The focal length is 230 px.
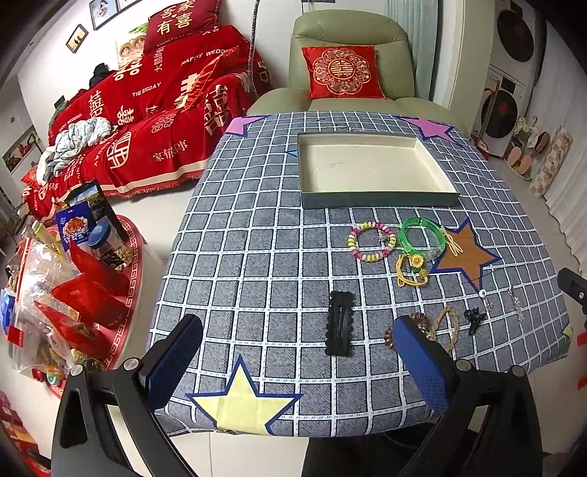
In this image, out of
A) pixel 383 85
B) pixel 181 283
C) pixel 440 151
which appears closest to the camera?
pixel 181 283

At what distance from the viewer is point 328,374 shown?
221 mm

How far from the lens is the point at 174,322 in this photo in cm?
26.2

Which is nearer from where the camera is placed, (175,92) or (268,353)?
(268,353)

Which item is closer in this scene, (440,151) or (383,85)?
(440,151)

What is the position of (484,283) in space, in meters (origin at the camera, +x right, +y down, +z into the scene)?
(0.293, 0.050, 0.259)

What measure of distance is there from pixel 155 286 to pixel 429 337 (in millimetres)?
725

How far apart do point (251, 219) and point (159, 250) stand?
0.970 meters

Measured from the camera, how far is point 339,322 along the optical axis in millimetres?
253

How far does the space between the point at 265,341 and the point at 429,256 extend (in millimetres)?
255

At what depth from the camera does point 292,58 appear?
101.5 centimetres

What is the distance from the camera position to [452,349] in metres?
0.215

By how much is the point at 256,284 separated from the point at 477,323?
1.029 feet

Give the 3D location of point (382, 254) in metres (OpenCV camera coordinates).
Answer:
(0.121, 0.005, 0.300)

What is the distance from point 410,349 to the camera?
0.267 feet

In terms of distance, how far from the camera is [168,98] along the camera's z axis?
1187 millimetres

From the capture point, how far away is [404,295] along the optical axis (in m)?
0.266
